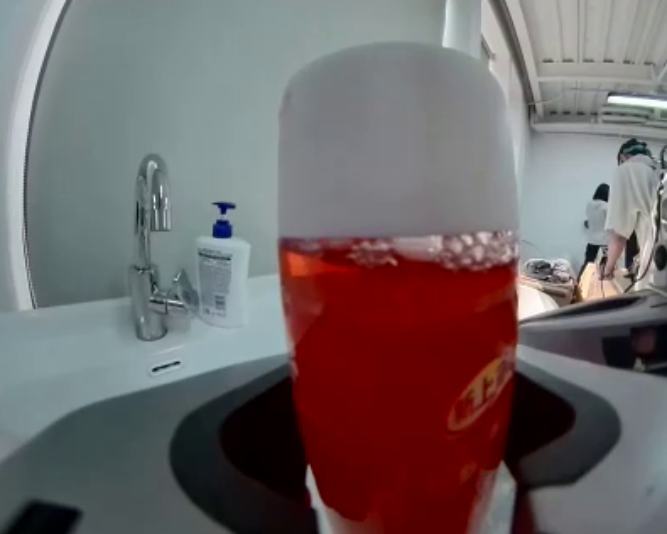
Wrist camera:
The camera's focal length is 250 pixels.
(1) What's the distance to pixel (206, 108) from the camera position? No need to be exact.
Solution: 49cm
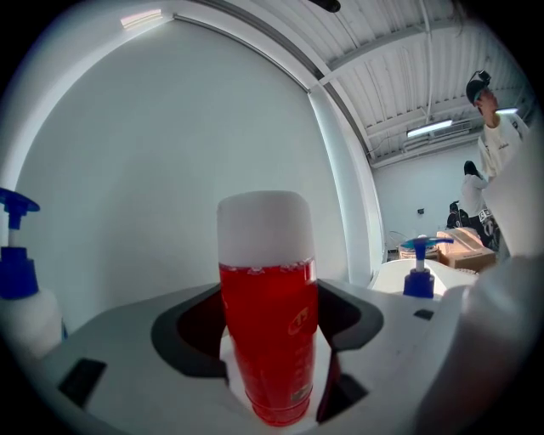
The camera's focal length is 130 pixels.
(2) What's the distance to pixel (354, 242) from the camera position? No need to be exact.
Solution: 86cm
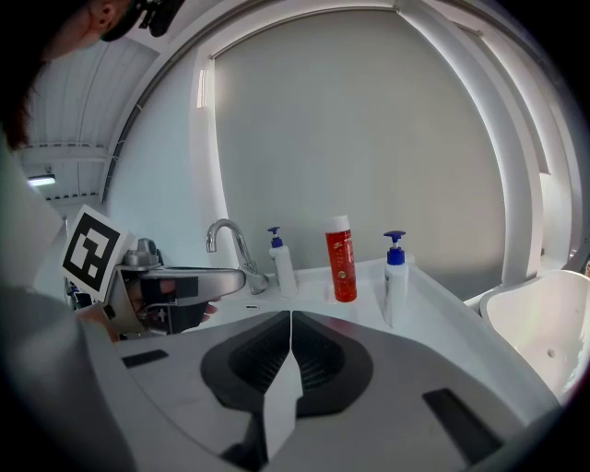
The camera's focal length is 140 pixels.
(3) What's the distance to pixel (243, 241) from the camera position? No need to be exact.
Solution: 41cm
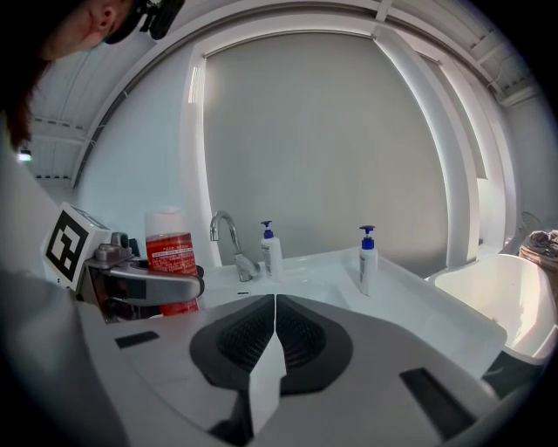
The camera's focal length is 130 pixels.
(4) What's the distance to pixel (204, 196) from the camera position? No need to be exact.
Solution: 63cm
